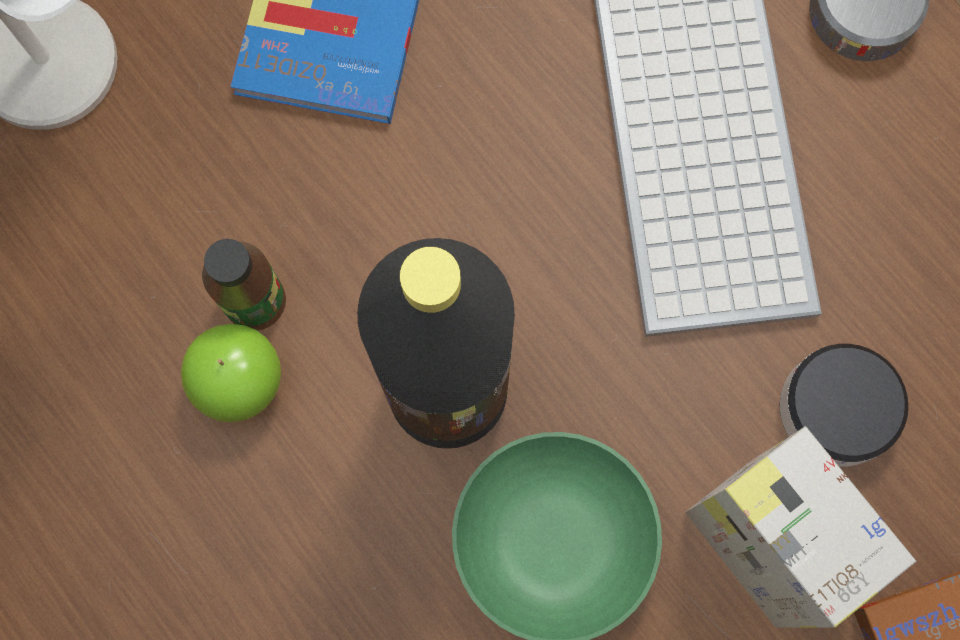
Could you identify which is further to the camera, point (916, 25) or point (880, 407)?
point (916, 25)

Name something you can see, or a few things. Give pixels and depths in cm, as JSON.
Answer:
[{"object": "bottle", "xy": [439, 339], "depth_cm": 67.1}, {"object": "box", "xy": [800, 536], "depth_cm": 75.7}]

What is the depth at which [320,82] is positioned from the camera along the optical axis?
98.0 cm

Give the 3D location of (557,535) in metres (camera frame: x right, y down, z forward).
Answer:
(0.055, 0.153, 0.910)

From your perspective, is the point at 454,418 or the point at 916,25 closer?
the point at 454,418

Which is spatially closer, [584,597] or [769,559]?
[769,559]

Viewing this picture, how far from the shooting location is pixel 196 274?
3.152 ft

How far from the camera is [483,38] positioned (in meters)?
1.005

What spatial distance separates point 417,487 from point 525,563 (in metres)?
0.094

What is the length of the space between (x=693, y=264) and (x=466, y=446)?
0.215m

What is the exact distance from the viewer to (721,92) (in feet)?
3.210

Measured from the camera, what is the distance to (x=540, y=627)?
0.879 m

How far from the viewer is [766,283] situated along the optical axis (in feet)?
3.094

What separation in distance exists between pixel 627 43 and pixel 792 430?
320 mm

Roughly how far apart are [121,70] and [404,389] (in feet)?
1.427

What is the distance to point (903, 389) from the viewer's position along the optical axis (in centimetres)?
90.4

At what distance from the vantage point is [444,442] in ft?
2.947

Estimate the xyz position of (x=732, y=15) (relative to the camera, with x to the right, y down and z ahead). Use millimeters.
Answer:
(196, -237, 994)
